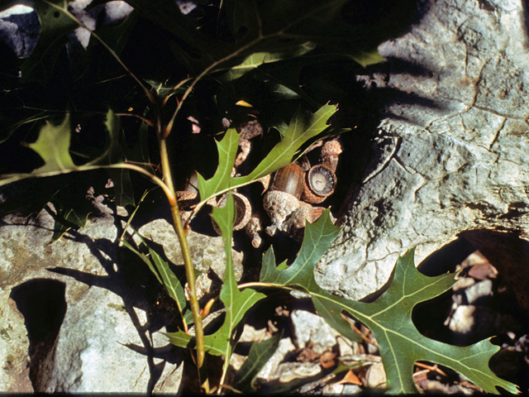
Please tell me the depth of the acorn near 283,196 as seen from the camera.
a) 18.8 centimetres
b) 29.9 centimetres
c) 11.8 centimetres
c
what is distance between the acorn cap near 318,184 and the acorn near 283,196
1.6 centimetres
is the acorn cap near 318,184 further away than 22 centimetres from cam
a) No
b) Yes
a
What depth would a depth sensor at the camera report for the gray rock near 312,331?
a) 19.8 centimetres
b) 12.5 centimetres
b
